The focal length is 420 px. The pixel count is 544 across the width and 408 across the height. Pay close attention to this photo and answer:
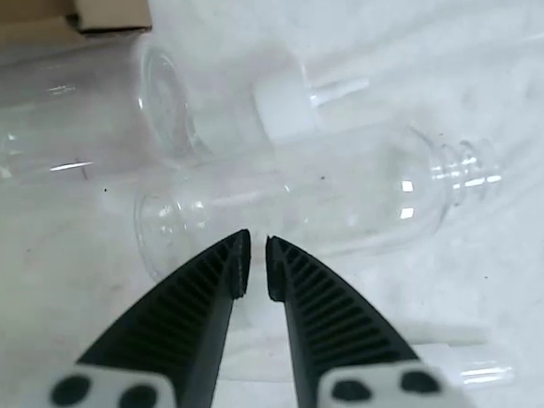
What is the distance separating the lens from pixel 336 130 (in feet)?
0.478

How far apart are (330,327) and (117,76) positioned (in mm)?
107

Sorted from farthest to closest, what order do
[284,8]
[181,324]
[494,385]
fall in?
[494,385] → [284,8] → [181,324]

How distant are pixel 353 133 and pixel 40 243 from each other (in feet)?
0.420

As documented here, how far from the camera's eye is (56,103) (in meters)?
0.146

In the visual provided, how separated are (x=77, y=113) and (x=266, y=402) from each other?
150 millimetres

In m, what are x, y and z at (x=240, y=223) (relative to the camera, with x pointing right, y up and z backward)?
(-0.012, -0.008, -0.160)

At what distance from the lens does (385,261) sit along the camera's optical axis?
166 mm

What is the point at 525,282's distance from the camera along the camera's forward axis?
6.61 inches

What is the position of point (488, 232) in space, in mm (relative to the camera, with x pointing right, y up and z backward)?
(83, -11, -159)

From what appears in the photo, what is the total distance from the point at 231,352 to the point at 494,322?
0.114 metres

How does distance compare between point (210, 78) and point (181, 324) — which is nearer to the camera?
point (181, 324)

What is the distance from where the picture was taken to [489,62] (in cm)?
13.6

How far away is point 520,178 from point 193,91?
121mm

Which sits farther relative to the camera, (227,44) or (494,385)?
(494,385)

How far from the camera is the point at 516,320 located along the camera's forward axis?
6.88 inches

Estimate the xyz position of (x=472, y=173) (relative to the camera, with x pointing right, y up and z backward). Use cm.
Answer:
(7.3, 1.1, -15.1)

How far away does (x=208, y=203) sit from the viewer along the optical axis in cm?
15.7

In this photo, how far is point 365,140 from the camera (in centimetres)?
14.6

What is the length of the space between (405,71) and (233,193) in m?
0.073

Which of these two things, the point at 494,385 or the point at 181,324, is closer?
the point at 181,324

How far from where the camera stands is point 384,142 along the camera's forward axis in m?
0.146

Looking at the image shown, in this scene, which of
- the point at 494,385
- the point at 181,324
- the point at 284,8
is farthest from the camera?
the point at 494,385
